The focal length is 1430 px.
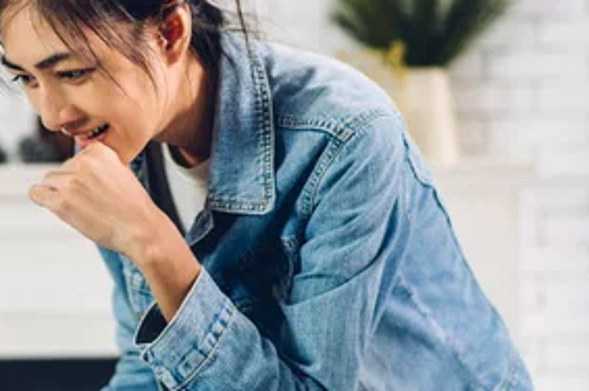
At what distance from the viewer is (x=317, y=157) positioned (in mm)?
1454

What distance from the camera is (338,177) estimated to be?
4.67ft

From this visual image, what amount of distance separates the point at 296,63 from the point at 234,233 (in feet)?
0.69

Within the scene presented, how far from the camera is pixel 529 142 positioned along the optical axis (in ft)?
12.1

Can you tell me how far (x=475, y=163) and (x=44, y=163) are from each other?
1.03 m

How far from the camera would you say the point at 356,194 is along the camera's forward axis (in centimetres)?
141

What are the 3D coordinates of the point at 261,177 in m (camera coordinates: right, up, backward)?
(-0.03, 0.02, -1.48)

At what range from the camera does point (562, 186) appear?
3.68 metres

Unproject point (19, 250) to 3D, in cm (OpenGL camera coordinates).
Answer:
(-65, -13, -334)

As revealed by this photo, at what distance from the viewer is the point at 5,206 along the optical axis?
333cm

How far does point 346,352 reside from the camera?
53.8 inches

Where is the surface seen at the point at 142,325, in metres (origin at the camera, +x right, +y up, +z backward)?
(-0.14, -0.12, -1.34)

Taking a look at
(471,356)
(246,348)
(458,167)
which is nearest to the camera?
(246,348)

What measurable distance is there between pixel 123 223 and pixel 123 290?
0.34m

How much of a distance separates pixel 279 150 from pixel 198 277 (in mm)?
229

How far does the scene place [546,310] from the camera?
369 cm

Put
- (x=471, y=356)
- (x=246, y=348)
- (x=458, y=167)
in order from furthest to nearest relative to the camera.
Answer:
1. (x=458, y=167)
2. (x=471, y=356)
3. (x=246, y=348)

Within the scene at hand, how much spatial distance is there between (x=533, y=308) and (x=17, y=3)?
2.46 m

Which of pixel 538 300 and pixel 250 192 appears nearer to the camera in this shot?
pixel 250 192

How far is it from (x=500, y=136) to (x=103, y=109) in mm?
2337

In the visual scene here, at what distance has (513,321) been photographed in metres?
3.35

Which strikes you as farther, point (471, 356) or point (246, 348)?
point (471, 356)

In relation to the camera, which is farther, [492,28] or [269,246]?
[492,28]
